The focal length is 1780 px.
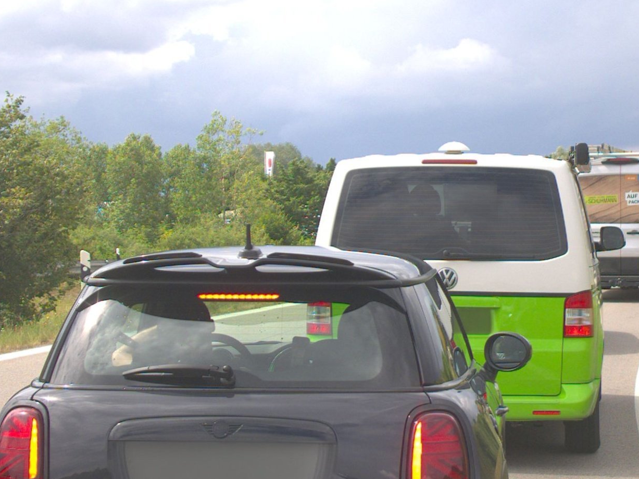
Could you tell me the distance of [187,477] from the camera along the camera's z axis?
209 inches

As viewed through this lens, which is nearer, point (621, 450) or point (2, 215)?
point (621, 450)

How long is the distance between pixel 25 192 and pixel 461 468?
88.3 ft

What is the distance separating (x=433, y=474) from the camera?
5.32 metres

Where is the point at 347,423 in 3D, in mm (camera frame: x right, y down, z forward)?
(82, 535, 5239)

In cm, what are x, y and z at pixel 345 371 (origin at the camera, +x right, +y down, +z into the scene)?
(8, 40, 542)

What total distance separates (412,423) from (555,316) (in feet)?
18.1

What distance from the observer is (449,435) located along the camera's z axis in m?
5.31

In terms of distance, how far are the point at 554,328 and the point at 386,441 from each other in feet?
18.3

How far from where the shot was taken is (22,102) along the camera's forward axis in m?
34.0

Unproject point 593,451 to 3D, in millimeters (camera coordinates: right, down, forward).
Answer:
(1717, 1317, 11138)

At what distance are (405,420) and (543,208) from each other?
19.0 feet

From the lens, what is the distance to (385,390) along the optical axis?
209 inches

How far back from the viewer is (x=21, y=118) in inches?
1317

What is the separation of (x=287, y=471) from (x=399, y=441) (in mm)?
351

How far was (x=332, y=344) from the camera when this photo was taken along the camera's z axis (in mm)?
5339

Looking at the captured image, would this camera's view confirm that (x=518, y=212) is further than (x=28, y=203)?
No

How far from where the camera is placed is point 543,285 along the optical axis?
1069 cm

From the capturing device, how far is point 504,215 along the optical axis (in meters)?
10.9

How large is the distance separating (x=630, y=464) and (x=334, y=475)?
5976 mm

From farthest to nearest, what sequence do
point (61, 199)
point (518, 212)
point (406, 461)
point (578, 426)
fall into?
1. point (61, 199)
2. point (518, 212)
3. point (578, 426)
4. point (406, 461)

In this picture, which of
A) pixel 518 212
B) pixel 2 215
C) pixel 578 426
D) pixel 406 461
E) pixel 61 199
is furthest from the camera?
pixel 61 199

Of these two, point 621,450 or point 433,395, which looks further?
point 621,450
